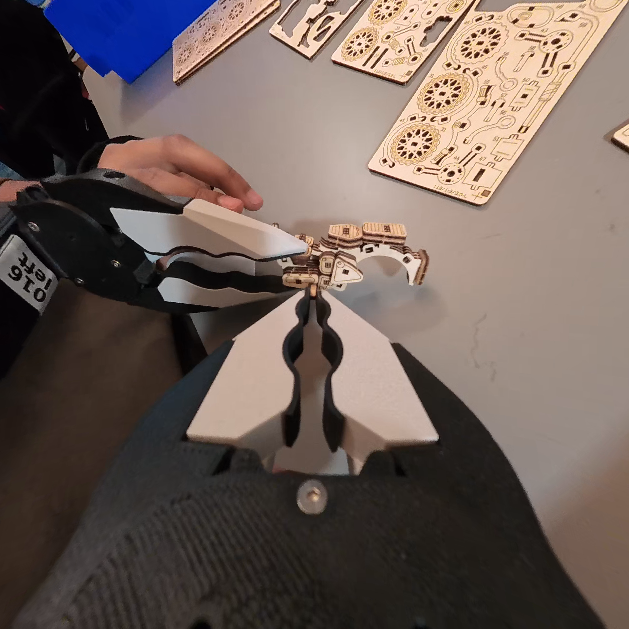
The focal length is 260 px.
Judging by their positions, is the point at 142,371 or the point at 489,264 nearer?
the point at 489,264

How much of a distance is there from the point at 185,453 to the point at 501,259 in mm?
182

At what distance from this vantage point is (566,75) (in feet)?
0.528

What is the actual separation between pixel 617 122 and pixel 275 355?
22.6cm

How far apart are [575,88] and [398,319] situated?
173 millimetres

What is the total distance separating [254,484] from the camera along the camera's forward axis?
52 mm

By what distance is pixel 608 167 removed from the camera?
5.70 inches

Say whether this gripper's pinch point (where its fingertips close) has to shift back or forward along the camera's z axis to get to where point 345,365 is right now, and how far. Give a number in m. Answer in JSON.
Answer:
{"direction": "back", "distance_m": 0.068}

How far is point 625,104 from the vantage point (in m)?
0.147

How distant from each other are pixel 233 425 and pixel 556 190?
0.207 m

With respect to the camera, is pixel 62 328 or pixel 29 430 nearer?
pixel 29 430

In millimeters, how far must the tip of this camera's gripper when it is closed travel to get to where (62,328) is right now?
214

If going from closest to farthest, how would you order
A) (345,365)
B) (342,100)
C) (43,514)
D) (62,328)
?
(345,365)
(43,514)
(62,328)
(342,100)

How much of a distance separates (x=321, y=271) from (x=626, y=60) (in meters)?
0.213

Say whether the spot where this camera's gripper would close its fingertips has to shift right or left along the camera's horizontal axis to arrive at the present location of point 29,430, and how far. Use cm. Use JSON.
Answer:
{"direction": "left", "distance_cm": 17.8}

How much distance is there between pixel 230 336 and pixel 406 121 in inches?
8.74

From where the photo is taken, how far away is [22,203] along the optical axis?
138mm

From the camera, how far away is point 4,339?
0.425 ft

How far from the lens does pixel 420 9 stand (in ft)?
0.710

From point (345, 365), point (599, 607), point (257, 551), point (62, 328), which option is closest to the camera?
point (257, 551)

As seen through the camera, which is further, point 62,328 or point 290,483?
point 62,328

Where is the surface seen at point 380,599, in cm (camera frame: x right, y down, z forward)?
(1.0, 4.2, 3.9)

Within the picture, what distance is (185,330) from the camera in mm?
257

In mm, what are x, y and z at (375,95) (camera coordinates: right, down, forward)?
(51, -182, 220)

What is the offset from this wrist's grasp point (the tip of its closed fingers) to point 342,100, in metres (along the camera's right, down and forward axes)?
(0.025, -0.176, 0.081)

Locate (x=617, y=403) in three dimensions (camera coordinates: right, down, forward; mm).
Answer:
(143, 42, 124)

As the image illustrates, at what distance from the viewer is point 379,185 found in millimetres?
201
